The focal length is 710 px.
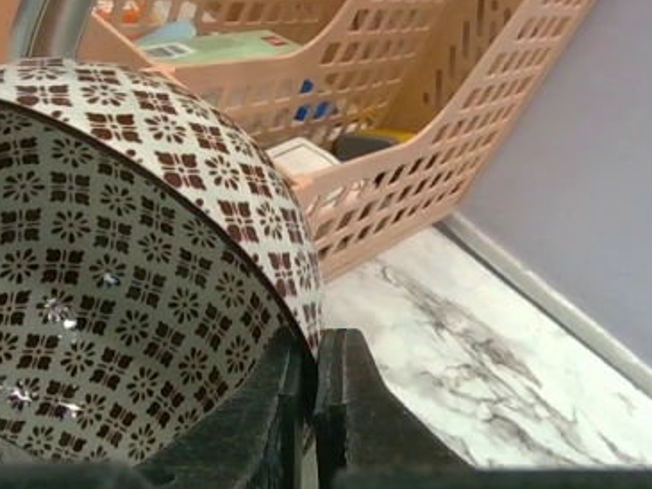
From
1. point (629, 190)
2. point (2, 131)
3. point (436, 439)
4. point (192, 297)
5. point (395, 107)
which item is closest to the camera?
point (436, 439)

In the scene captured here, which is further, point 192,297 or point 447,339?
point 447,339

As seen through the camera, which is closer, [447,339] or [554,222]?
[447,339]

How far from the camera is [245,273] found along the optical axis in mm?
182

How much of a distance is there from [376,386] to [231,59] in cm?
26.1

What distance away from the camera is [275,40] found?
1.317 ft

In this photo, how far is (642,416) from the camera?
1.349 feet

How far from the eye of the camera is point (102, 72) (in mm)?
131

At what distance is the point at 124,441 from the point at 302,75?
0.820ft

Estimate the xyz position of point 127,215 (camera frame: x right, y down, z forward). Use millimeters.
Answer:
(-52, -8, 186)

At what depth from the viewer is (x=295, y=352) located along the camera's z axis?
125 mm

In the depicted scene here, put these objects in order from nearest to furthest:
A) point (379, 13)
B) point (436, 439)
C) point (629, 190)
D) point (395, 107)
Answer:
point (436, 439), point (379, 13), point (629, 190), point (395, 107)

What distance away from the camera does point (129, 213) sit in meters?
0.185

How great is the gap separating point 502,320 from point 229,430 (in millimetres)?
360

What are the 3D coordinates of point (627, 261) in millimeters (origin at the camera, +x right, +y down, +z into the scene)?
(201, 11, 459)

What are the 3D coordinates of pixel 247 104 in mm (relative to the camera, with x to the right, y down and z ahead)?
(-40, -72, 365)

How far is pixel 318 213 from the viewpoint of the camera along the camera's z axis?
0.310m

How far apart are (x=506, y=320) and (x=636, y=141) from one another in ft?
0.464

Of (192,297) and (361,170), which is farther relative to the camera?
(361,170)

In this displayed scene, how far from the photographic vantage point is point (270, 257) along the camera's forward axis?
0.403 ft

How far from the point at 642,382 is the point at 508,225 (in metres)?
0.138

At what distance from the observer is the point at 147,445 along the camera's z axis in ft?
0.625

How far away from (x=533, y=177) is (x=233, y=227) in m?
0.398
